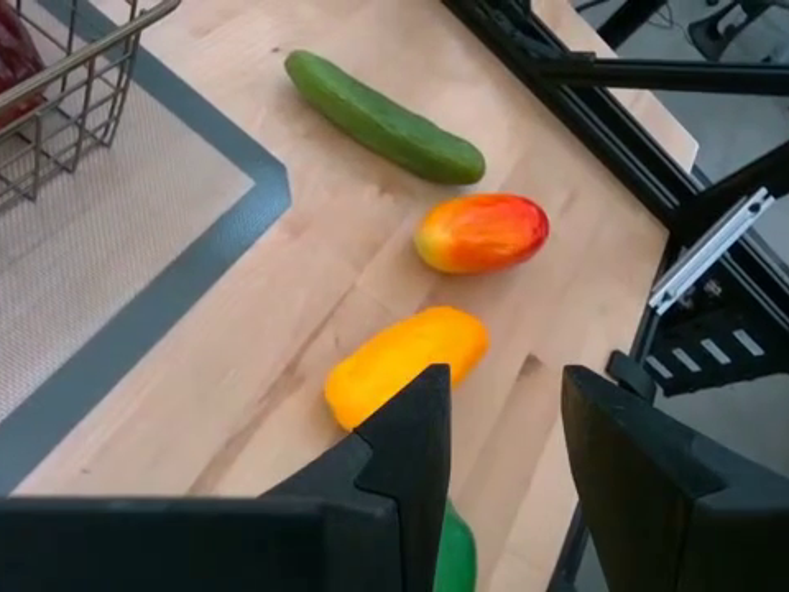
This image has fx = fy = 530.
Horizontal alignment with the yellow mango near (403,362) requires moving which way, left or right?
left
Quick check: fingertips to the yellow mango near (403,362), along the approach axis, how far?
182 mm
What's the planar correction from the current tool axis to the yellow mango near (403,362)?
left: 41 mm / down: 84 mm
